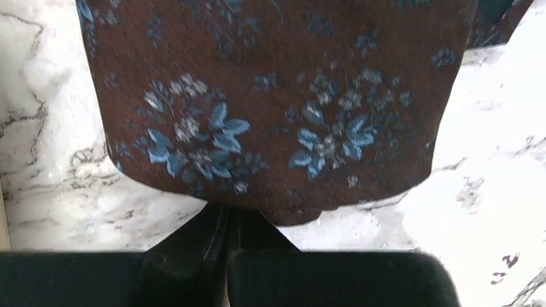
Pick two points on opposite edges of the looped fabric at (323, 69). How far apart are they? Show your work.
True span ~ 9.2 cm
Edge pixels: (91, 69), (458, 69)
Apparent span = 458 - 91 = 367 px
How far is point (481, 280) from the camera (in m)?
0.193
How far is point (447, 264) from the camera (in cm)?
18.6
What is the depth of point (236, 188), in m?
0.095
